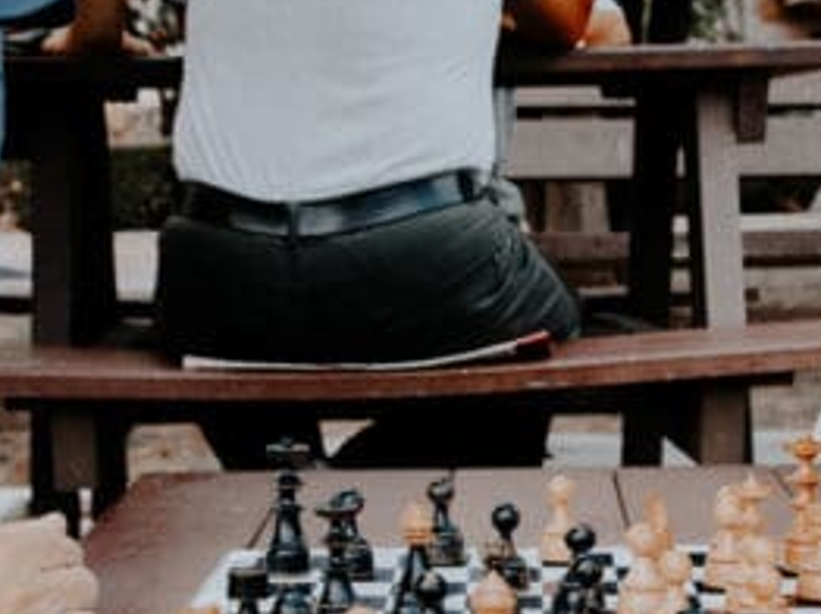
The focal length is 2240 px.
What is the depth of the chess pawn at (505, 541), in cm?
235.9
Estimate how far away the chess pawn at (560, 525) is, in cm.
255.8
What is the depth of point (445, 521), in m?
2.473
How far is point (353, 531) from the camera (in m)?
2.402
